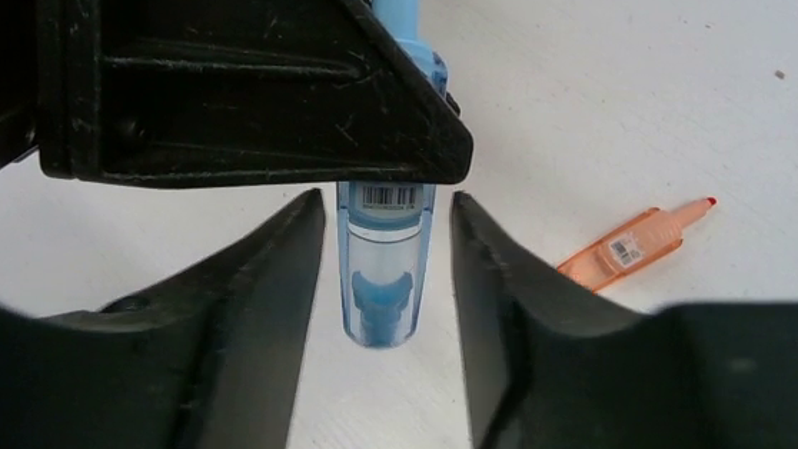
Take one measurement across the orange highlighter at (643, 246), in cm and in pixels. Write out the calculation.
Physical size ≈ 2.4 cm
Edge pixels: (629, 222), (651, 260)
Size in pixels = √((651 - 629)² + (260 - 222)²) = 44 px
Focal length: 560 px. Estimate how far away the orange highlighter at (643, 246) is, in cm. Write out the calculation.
Depth = focal length × physical size / size in pixels = 560 × 2.4 / 44 = 30.5 cm
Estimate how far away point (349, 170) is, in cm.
12.4
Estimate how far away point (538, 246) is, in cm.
33.6
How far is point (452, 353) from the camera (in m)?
0.315
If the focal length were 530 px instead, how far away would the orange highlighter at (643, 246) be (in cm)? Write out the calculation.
Depth = focal length × physical size / size in pixels = 530 × 2.4 / 44 = 28.9 cm
